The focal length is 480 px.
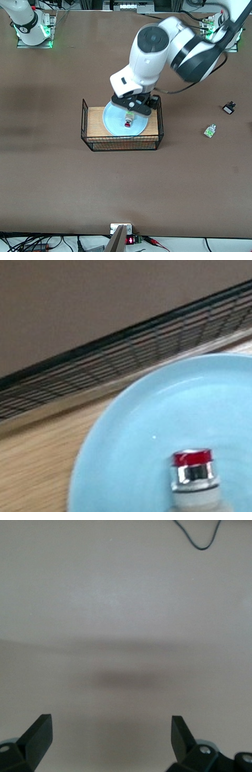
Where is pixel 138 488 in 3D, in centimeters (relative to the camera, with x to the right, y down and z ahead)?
(0.7, 6.1, 28.2)

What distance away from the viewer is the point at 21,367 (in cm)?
45.9

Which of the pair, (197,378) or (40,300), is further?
(40,300)

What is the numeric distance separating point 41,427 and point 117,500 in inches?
2.45

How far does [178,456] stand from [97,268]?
0.800 ft

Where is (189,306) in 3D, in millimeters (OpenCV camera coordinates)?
(29, -35, 217)

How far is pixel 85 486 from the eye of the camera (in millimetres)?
276

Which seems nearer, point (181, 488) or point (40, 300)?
point (181, 488)

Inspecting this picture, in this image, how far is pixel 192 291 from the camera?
1.495 ft

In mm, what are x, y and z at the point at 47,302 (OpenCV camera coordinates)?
(-70, -74, 462)

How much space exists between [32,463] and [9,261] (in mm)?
241

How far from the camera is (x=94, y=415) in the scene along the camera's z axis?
0.946 ft

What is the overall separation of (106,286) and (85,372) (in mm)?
225

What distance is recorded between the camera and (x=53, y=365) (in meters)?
0.217

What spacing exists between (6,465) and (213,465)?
4.81 inches

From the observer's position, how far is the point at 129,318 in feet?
1.499

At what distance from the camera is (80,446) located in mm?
287

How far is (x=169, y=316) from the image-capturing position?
0.713ft

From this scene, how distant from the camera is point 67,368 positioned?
231 millimetres
